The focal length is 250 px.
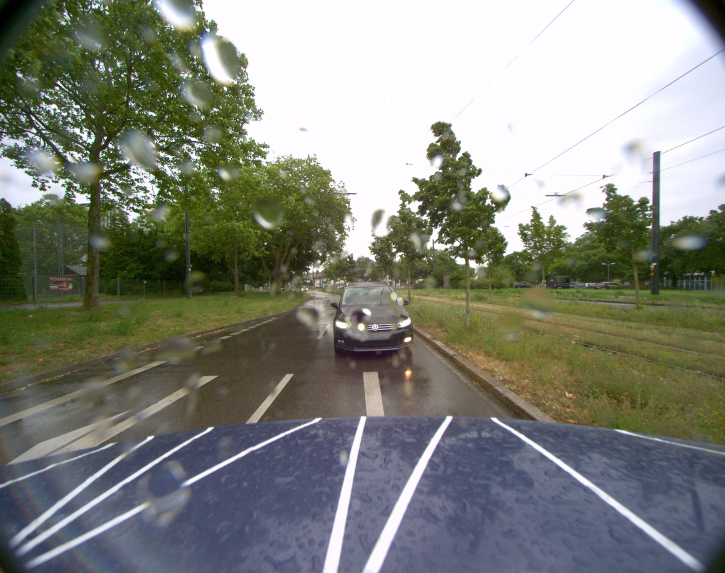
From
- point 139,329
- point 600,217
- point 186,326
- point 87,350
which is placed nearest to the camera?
point 87,350

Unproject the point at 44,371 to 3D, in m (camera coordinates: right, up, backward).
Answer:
(-6.30, -1.63, -5.02)

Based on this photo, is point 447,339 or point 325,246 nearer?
point 447,339

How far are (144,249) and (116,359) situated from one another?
67.8 feet

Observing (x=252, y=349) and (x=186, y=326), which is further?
(x=186, y=326)

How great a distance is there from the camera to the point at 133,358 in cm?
643

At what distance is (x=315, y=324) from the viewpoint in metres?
11.3

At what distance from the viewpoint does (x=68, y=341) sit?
6439 mm

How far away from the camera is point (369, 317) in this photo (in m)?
5.60

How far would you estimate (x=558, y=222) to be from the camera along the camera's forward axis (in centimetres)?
1617

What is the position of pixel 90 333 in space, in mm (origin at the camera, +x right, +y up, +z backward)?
(-7321, -1180, -6821)

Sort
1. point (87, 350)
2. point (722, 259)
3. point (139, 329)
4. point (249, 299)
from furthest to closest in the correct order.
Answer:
point (722, 259) > point (249, 299) > point (139, 329) > point (87, 350)

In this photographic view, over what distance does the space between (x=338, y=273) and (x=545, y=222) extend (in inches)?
1309

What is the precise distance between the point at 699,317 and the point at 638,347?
226 inches

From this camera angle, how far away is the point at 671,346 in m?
5.96

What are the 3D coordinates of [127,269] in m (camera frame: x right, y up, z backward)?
(-18.75, 1.54, -20.24)

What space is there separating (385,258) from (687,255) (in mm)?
35157

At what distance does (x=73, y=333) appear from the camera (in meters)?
7.18

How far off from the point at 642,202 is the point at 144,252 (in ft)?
108

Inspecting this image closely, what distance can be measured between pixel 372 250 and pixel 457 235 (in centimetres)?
1505

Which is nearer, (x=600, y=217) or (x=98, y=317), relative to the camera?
(x=98, y=317)

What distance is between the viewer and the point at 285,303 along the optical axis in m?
22.0

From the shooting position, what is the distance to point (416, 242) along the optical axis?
13.8 m
